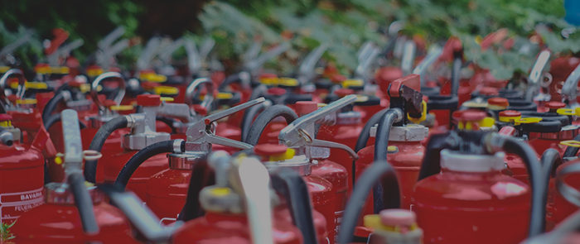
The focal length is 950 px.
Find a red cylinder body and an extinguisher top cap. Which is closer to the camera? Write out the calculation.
Red cylinder body: pixel (399, 165), depth: about 154.5 cm
Extinguisher top cap: pixel (471, 162), depth: about 125.1 cm
Depths: 125.1 < 154.5
Closer to the camera: extinguisher top cap
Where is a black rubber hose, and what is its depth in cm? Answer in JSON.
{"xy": [533, 182], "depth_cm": 118.2}
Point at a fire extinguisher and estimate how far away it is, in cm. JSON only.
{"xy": [177, 165], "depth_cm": 149.4}
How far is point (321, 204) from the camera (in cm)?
140.0
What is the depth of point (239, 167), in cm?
109.4
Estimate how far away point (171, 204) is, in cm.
148.4
